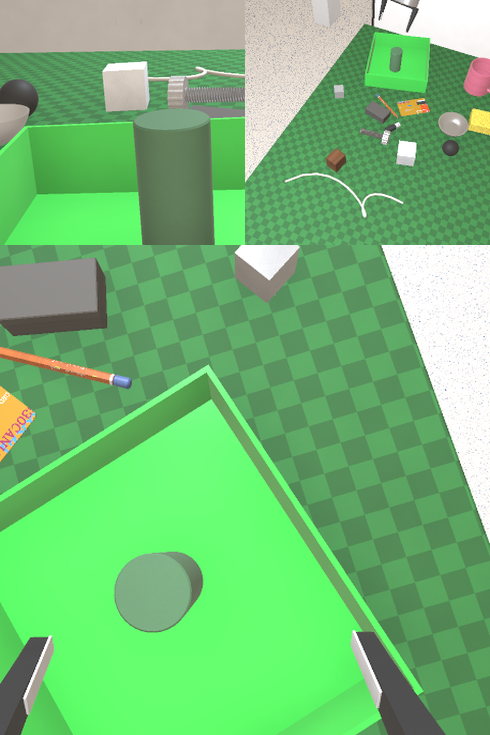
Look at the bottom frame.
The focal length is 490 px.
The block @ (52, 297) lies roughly 24.2 cm from the fingertips.
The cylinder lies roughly 7.5 cm from the fingertips.
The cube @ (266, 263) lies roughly 23.1 cm from the fingertips.
